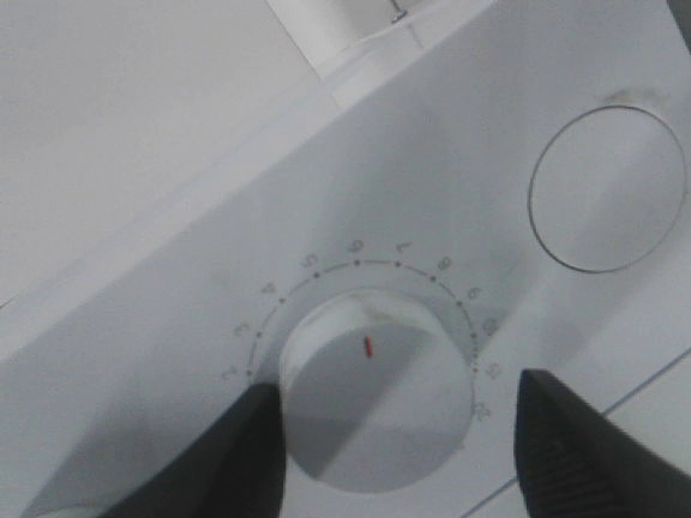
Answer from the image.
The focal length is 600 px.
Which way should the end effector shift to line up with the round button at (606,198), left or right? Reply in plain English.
With respect to the fingers, the round button at (606,198) is located on the right.
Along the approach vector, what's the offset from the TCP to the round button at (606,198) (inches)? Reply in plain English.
Projected onto the approach axis, the distance from the fingertips to the round button at (606,198) comes to 0.8 inches.
